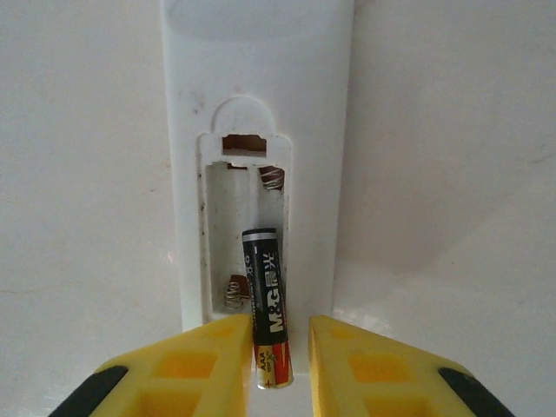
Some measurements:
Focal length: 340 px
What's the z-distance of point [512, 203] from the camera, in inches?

About 3.7 in.

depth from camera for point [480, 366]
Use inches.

About 4.4 in.

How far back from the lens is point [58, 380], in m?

About 0.165 m.

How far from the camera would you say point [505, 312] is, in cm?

About 10.4 cm.

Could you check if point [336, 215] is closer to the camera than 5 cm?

No.

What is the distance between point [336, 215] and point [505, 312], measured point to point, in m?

About 0.063 m.

